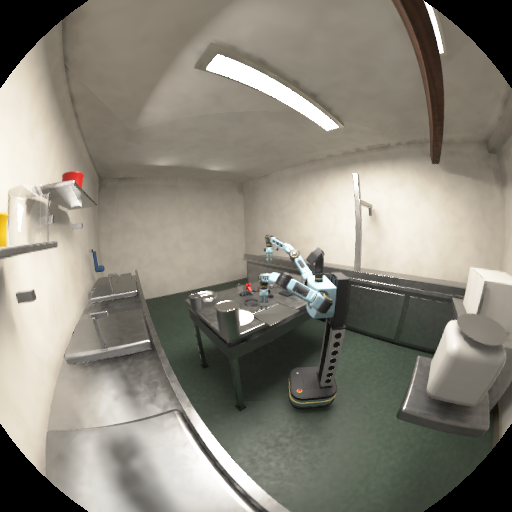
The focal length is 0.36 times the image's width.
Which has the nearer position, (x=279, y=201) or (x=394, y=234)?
(x=394, y=234)

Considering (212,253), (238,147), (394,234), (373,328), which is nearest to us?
(373,328)

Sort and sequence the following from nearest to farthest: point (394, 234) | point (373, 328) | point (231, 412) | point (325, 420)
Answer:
point (325, 420) < point (231, 412) < point (373, 328) < point (394, 234)

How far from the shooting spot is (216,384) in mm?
1644

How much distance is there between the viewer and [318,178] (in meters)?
3.491

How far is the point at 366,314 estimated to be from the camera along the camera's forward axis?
2269 mm

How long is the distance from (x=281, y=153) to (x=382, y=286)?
9.519 ft

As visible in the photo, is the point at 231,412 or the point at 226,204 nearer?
the point at 231,412

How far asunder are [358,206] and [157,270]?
4532 mm

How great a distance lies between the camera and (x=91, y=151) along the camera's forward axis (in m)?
1.738

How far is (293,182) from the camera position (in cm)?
402.3

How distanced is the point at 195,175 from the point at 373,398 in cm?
543.8

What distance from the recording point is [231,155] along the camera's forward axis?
320.2 cm

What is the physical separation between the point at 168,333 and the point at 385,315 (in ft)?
10.958

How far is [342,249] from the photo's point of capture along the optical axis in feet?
10.902

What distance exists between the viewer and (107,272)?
338.3 centimetres

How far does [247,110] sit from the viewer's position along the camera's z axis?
67.79 inches

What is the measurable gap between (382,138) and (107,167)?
498.6cm

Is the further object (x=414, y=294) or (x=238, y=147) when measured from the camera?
(x=238, y=147)

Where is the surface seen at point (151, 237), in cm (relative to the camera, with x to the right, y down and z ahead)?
(-258.8, -45.8, 404.7)

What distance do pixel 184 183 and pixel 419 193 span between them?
5205 millimetres

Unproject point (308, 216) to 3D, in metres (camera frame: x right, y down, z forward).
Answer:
(1.147, -0.863, 3.855)

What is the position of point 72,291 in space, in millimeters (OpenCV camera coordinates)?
(-2007, 388, 1271)
